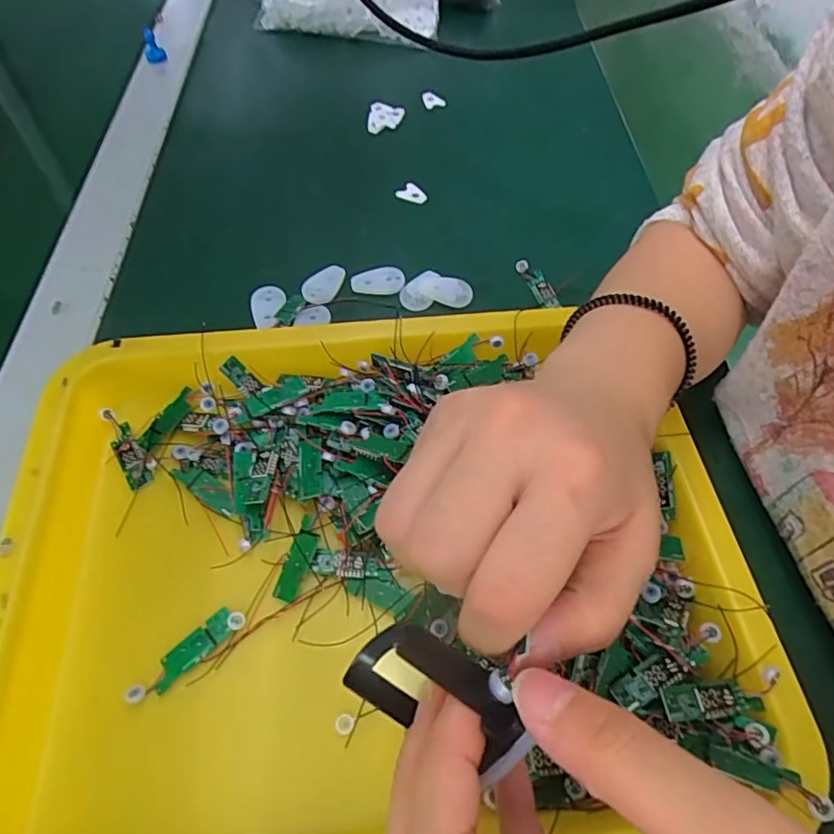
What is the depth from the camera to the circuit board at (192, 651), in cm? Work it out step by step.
Opposite edges: (153, 685), (228, 622)
Physical size across the line of sight ≈ 4.4 cm
Apparent size = √((228 − 153)² + (685 − 622)²) = 98 px
Focal length ≈ 580 px
Distance = focal length × physical size / apparent size = 580 × 4.4 / 98 = 26.0 cm
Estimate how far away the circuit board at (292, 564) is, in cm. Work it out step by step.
Opposite edges: (314, 519), (281, 601)
Physical size across the line of sight ≈ 4.3 cm
Apparent size = √((314 − 281)² + (601 − 519)²) = 88 px
Distance = focal length × physical size / apparent size = 580 × 4.3 / 88 = 28.3 cm
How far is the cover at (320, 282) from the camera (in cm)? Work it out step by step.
Opposite edges: (303, 299), (345, 271)
Physical size across the line of sight ≈ 3.4 cm
Apparent size = √((345 − 303)² + (299 − 271)²) = 50 px
Distance = focal length × physical size / apparent size = 580 × 3.4 / 50 = 39.4 cm
